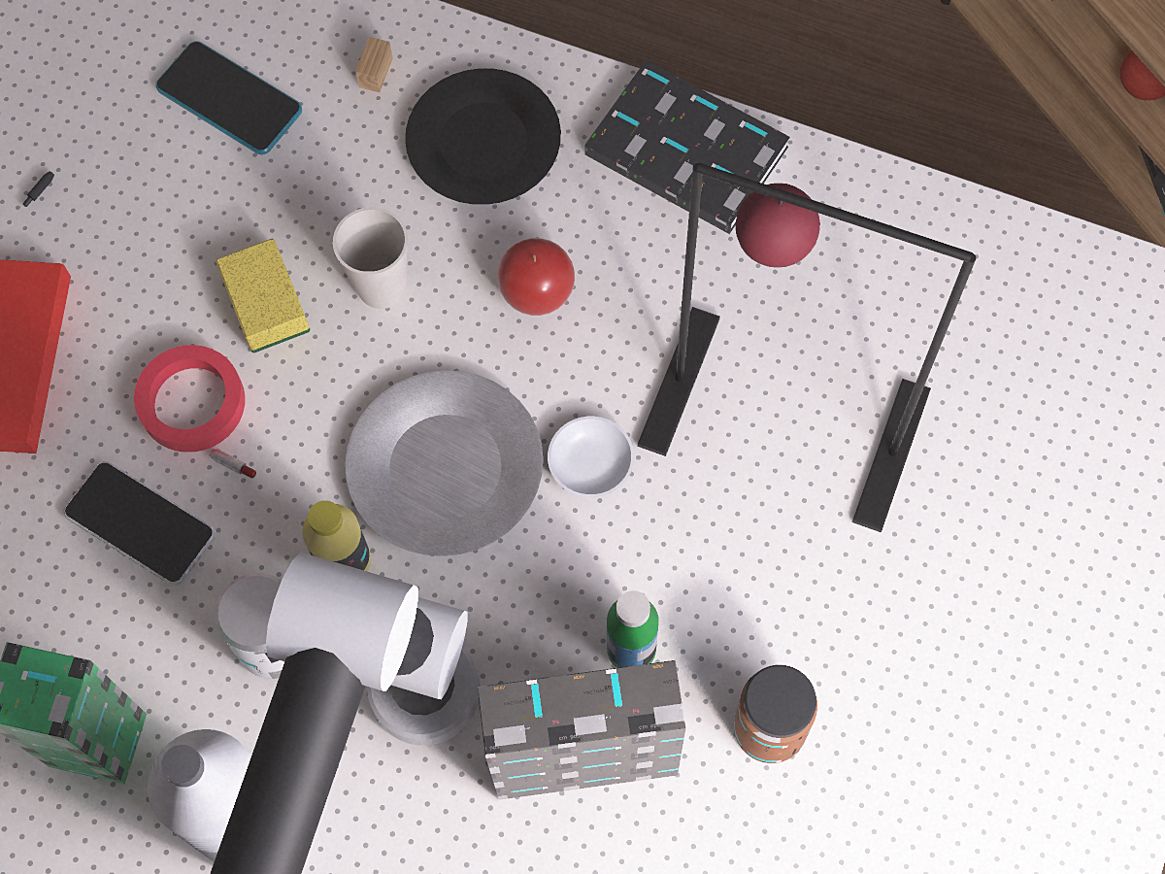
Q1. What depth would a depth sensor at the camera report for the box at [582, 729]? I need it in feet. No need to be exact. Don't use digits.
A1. Five feet

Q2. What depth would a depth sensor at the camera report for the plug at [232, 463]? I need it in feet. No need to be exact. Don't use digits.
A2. Six feet

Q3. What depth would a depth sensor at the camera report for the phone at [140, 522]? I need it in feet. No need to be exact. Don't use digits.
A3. Six feet

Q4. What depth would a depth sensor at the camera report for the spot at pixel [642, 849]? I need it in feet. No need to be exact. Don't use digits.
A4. Six feet

